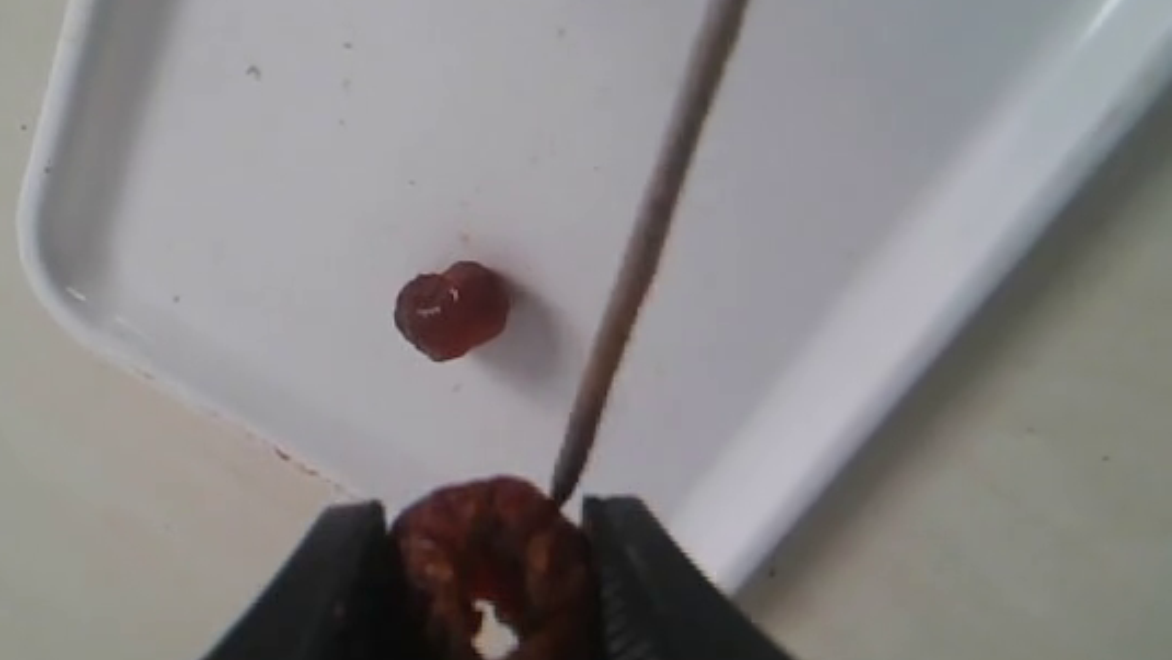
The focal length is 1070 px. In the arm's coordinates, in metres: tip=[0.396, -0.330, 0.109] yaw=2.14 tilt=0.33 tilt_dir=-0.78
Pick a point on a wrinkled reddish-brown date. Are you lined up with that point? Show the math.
Wrinkled reddish-brown date: at (483, 540)
Going straight down, the gripper lands at: (482, 580)
Error right in the picture: about 0.001 m
Error up in the picture: about 0.010 m
Picture right, in the arm's axes = (cos(yaw), sin(yaw)) = (cos(2.14), sin(2.14)) = (-0.539, 0.842)
Picture up, in the arm's axes = (-sin(yaw), cos(yaw)) = (-0.842, -0.539)
Move = error right * picture right + error up * picture up = 0.001 * (-0.539, 0.842) + 0.010 * (-0.842, -0.539) = (-0.009, -0.005) m
New position = tip + move = (0.396, -0.330) + (-0.009, -0.005) = (0.387, -0.335) m
Distance to move = sqrt((-0.009)^2 + (-0.005)^2) = 0.010 m
Lined up (within 0.02 m)? 0.010 < 0.02, so yes
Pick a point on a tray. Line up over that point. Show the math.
Tray: at (371, 51)
Going straight down, the gripper lands at: (482, 580)
Error right in the picture: about -0.064 m
Error up in the picture: about 0.030 m
Picture right, in the arm's axes = (cos(yaw), sin(yaw)) = (cos(2.14), sin(2.14)) = (-0.539, 0.842)
Picture up, in the arm's axes = (-sin(yaw), cos(yaw)) = (-0.842, -0.539)
Move = error right * picture right + error up * picture up = -0.064 * (-0.539, 0.842) + 0.030 * (-0.842, -0.539) = (0.009, -0.070) m
New position = tip + move = (0.396, -0.330) + (0.009, -0.070) = (0.405, -0.400) m
Distance to move = sqrt(0.009^2 + (-0.070)^2) = 0.071 m
Lined up to begin with (within 0.02 m)? 0.071 >= 0.02, so no
